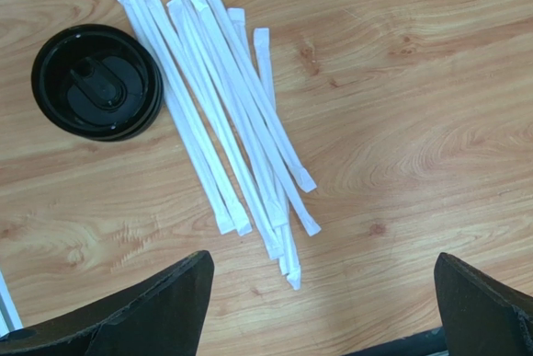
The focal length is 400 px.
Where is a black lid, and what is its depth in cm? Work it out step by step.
Position in the image: (95, 71)
Edge pixels: (80, 135), (116, 29)
Size in pixels = √((116 − 80)² + (135 − 29)²) = 112 px
Actual size ≈ 8.9 cm
Depth = focal length × actual size / size in pixels = 400 × 8.9 / 112 = 31.8 cm
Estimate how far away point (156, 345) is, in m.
0.10
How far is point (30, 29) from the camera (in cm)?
33.3
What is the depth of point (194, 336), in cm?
13.0
